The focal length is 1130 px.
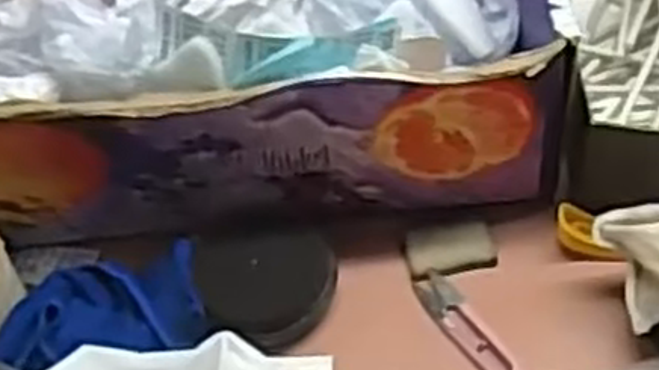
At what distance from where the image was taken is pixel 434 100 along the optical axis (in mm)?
682

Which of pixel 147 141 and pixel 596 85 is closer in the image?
pixel 147 141

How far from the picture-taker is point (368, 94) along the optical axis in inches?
26.57

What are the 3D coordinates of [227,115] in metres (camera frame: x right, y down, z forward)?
(-0.060, -0.041, 0.684)

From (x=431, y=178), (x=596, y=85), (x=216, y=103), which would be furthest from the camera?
(x=596, y=85)

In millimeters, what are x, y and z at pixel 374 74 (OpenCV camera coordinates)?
(26, -64, 665)

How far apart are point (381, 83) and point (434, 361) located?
174 millimetres

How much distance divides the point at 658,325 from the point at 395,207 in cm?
19.4

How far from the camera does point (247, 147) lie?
27.82 inches

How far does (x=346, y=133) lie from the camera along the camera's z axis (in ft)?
2.304

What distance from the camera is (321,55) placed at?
66.3cm

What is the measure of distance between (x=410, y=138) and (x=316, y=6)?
10.5 cm

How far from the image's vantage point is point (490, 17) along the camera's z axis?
788 mm

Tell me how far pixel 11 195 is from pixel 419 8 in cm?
28.4

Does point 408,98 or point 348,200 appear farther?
point 348,200

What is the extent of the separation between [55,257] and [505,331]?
1.014 feet

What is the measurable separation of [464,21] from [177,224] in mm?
230

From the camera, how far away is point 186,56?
26.39 inches

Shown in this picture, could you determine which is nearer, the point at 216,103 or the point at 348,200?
the point at 216,103

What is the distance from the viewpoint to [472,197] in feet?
2.473

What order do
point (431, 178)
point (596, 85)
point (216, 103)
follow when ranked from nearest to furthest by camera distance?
point (216, 103) < point (431, 178) < point (596, 85)

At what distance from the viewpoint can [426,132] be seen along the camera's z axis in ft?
2.307

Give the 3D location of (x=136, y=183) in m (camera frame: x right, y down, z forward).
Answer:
(-0.121, -0.001, 0.731)
